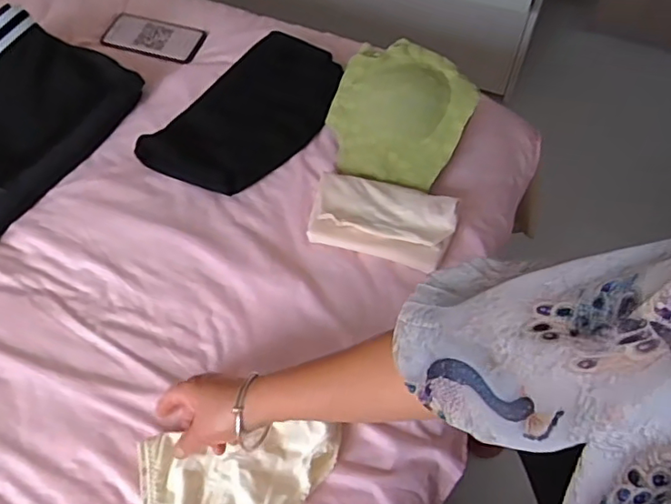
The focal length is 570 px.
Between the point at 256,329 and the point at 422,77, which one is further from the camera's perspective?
the point at 422,77

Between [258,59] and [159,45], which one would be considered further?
[159,45]

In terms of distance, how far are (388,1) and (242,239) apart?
976 millimetres

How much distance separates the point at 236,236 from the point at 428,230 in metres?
0.24

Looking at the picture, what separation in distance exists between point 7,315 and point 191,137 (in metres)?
0.32

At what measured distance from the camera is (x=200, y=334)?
0.66 meters

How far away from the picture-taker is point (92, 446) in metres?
0.58

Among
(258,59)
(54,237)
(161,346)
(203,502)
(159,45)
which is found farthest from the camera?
(159,45)

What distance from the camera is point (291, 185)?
0.79 meters

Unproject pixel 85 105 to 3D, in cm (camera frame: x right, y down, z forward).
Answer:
(-35.2, -20.6, 81.0)

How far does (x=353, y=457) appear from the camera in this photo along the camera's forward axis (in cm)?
58.5

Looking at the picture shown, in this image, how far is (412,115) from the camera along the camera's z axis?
76.8 centimetres

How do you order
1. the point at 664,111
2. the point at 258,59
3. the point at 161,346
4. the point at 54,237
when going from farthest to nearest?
1. the point at 664,111
2. the point at 258,59
3. the point at 54,237
4. the point at 161,346

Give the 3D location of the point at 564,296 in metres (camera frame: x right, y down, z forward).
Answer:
(0.152, 0.029, 0.383)

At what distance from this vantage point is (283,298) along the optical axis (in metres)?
0.68

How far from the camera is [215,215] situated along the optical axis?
2.456ft

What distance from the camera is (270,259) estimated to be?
0.71m

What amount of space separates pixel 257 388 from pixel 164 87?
533 millimetres

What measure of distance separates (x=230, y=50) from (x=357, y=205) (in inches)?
14.58

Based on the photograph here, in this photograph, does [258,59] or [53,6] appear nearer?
[258,59]

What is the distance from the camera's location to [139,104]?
0.85 m

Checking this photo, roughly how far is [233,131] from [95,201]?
0.675ft

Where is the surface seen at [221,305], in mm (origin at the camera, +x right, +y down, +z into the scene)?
(-135, 63, 679)
